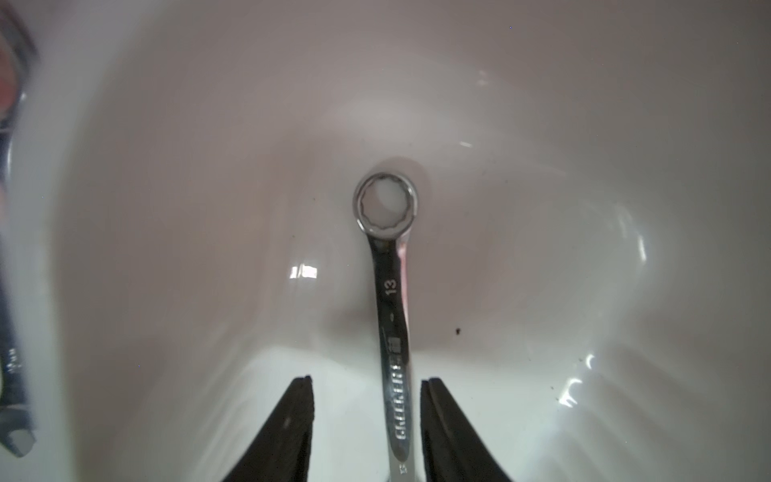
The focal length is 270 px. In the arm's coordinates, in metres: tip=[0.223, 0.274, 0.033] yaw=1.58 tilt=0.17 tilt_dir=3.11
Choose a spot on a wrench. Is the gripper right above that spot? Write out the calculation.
Wrench: at (391, 291)
Where the gripper would land: (376, 345)
Error right in the image ≈ 0.005 m
Error up in the image ≈ 0.026 m
Image right, in the arm's axes = (cos(yaw), sin(yaw)) = (cos(1.58), sin(1.58)) = (-0.009, 1.000)
Image up, in the arm's axes = (-sin(yaw), cos(yaw)) = (-1.000, -0.009)
Move = error right · image right + error up · image up = 0.005 · (-0.009, 1.000) + 0.026 · (-1.000, -0.009) = (-0.026, 0.005) m
Goal = tip + move = (0.223, 0.274) + (-0.026, 0.005) = (0.197, 0.279) m
Length of the move = √((-0.026)² + 0.005²) = 0.026 m
Lined up (within 0.02 m)? 0.026 ≥ 0.02, so no
